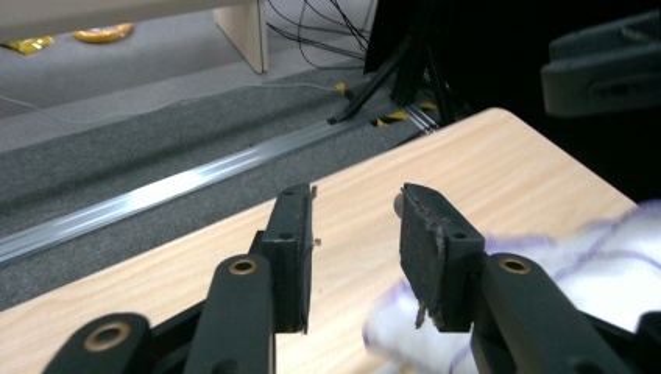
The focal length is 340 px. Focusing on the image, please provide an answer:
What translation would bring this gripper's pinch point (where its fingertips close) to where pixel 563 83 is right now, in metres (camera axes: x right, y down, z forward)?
(0.095, -0.053, 0.038)

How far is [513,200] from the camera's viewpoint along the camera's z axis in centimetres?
39.6

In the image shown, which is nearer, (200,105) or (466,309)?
(466,309)

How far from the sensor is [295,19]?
1803 mm

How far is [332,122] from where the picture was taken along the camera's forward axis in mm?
1358

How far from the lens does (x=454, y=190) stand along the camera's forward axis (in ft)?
1.310

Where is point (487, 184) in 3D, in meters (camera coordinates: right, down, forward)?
(0.193, -0.002, 0.410)

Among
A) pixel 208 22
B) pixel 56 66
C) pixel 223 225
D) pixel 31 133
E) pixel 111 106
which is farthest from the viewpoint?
pixel 208 22

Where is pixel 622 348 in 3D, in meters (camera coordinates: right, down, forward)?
(0.051, 0.028, 0.058)

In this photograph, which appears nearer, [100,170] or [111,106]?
[100,170]

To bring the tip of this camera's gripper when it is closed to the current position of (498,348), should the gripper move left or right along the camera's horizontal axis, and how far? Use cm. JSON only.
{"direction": "right", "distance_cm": 2.3}

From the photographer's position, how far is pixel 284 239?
75 mm

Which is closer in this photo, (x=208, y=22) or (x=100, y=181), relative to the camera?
(x=100, y=181)

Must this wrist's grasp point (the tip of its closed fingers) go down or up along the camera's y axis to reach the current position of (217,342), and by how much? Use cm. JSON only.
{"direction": "down", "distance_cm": 1.7}

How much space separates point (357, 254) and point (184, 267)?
0.537ft

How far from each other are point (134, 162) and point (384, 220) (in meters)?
1.088

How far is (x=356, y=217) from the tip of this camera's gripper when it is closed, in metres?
0.253

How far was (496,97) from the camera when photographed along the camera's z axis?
1131 mm

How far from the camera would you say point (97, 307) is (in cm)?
28.1

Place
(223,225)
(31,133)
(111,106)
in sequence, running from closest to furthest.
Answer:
1. (223,225)
2. (31,133)
3. (111,106)

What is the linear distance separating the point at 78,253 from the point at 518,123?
111.5cm

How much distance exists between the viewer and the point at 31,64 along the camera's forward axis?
1.433 m

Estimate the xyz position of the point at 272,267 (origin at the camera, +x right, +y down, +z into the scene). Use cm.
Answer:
(-1.3, 1.8, 7.5)

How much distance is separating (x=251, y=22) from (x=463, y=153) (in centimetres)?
124.9

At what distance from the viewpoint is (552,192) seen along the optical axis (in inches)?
16.02

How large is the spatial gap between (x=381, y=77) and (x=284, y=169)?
0.517 meters

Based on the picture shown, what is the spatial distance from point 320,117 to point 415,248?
4.397 ft
